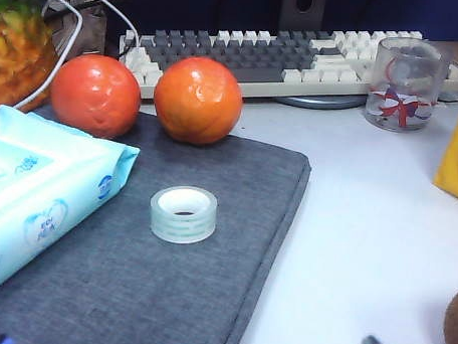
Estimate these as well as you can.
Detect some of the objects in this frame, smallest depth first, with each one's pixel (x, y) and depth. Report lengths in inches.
1. clear tape roll: [179, 214], 12.1 in
2. orange round fruit: [198, 101], 14.9 in
3. orange round fruit: [96, 95], 15.0 in
4. clear glass cup: [408, 76], 19.4 in

